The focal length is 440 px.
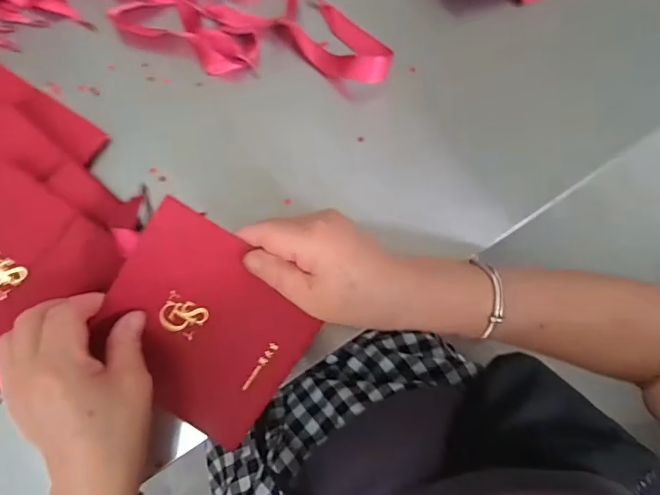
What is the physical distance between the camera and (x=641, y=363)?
0.979 ft

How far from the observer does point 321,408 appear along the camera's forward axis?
1.486 ft

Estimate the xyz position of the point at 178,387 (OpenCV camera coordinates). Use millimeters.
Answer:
(-113, 104, 312)

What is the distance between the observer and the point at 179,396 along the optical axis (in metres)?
0.31

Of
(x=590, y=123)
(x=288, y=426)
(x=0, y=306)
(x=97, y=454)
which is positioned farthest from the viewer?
(x=590, y=123)

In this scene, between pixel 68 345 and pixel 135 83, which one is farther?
pixel 135 83

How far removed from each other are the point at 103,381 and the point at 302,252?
0.461ft

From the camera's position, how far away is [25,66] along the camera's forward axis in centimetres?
36.6

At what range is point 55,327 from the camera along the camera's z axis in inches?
9.55

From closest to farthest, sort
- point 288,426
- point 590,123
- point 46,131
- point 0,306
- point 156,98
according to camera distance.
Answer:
1. point 0,306
2. point 46,131
3. point 156,98
4. point 288,426
5. point 590,123

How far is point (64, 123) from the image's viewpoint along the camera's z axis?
339mm

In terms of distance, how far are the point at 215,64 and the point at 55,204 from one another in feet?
0.58

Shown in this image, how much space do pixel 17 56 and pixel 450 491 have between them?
0.51 metres

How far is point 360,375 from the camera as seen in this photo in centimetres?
48.7

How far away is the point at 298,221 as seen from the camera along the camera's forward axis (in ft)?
0.90

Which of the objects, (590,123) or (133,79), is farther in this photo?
(590,123)

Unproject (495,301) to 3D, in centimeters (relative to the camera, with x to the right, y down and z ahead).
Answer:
(10.2, 3.4, 29.0)

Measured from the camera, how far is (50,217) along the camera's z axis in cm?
30.6

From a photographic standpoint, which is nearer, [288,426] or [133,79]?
[133,79]

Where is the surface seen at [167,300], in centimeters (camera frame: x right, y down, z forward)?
(-11.6, 3.8, 29.8)

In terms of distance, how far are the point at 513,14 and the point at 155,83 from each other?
0.38 m

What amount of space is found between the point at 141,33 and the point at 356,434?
16.52 inches

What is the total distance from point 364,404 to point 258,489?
14.1cm
